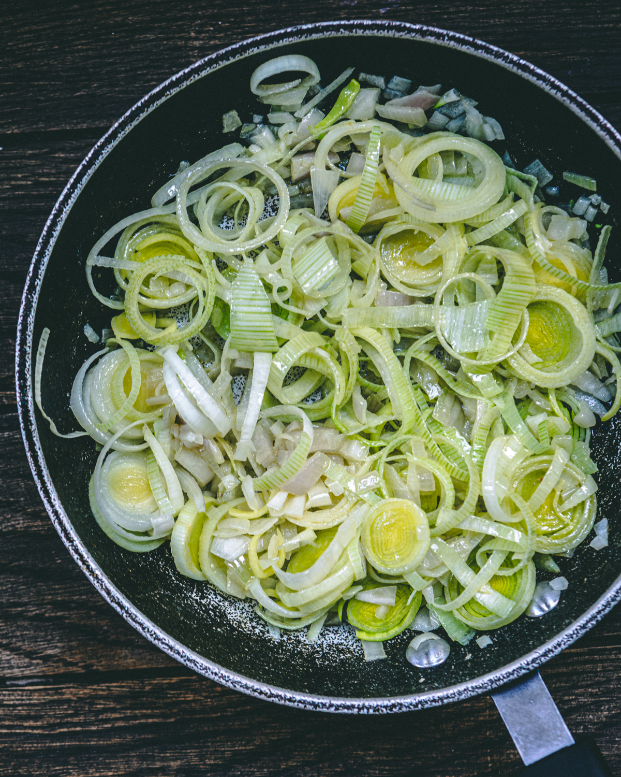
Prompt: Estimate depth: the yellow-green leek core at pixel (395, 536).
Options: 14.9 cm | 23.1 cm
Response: 23.1 cm

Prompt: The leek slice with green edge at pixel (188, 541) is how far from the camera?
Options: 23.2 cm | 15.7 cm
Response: 23.2 cm

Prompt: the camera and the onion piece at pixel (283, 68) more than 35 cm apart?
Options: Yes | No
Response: No

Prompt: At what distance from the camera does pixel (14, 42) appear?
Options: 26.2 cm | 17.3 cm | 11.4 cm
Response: 26.2 cm

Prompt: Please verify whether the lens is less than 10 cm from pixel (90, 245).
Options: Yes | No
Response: No

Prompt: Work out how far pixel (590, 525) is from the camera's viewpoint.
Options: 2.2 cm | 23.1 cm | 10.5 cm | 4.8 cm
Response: 23.1 cm

